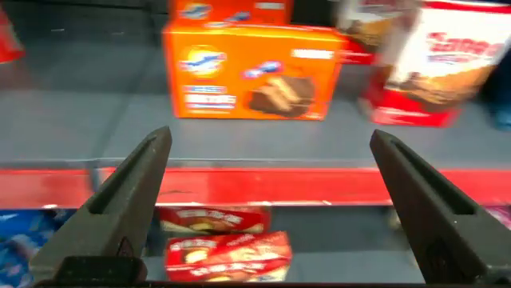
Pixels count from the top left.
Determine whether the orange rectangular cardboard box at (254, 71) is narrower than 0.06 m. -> No
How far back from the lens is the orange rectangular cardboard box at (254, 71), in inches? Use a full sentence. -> The range from the camera to the orange rectangular cardboard box at (254, 71) is 12 in.
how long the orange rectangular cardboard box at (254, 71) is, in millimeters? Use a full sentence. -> In the real world, the longest dimension of the orange rectangular cardboard box at (254, 71) is about 191 mm.
